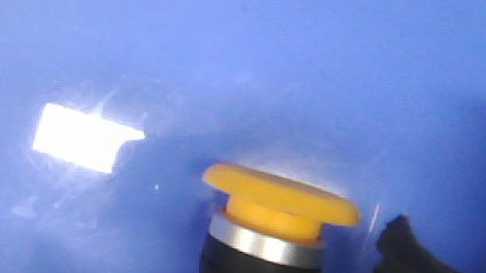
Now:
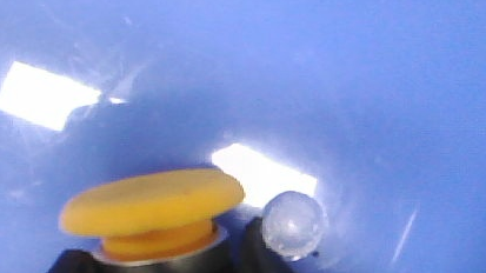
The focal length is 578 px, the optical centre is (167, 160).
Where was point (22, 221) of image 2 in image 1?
[23, 229]
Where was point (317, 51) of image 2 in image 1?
[255, 72]
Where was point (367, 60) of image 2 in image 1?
[298, 77]
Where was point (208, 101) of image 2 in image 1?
[169, 120]
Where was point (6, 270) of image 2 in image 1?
[12, 270]
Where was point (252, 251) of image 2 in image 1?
on the gripper
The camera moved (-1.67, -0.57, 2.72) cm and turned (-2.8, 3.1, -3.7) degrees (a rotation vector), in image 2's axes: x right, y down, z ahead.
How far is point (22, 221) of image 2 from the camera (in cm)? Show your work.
In image 1: (23, 229)
Lens distortion: small
Corrected for the turn = (23, 229) rotated by (2.8, -3.1, 3.7) degrees = (-13, 191)
Parallax in x = -13 − 22 = -35 px
Pixels from centre = -13 − 167 = -180 px
Depth = (focal length × move right − pixels from centre × move ahead) / parallax = (578 × (-1.67) − (-180) × 2.72) / (-35) = (-965.26 − (-489.6)) / (-35) = -475.66 / (-35) = 13.6 cm
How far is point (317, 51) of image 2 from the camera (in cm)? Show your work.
In image 1: (255, 72)
Lens distortion: small
Corrected for the turn = (255, 72) rotated by (2.8, -3.1, 3.7) degrees = (230, 48)
Parallax in x = 230 − 317 = -87 px
Pixels from centre = 230 − 167 = 63 px
Depth = (focal length × move right − pixels from centre × move ahead) / parallax = (578 × (-1.67) − 63 × 2.72) / (-87) = (-965.26 − 171.36) / (-87) = -1136.62 / (-87) = 13.1 cm
